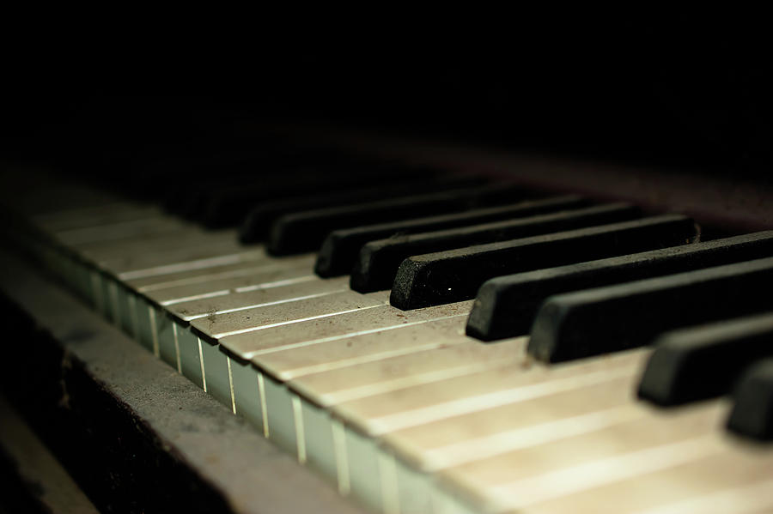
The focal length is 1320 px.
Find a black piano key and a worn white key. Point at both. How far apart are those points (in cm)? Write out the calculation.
Black piano key: at (526, 256), depth ≈ 30.7 cm
Worn white key: at (483, 390), depth ≈ 24.1 cm
Gap across the image ≈ 2.9 cm
Depth gap = 30.7 - 24.1 = 6.6 cm
Straight-line distance = √(gap across the image² + depth gap²) = √(2.9² + 6.6²) = 7.2 cm
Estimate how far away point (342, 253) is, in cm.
33.6
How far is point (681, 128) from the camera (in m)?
0.35
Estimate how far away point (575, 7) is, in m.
0.38
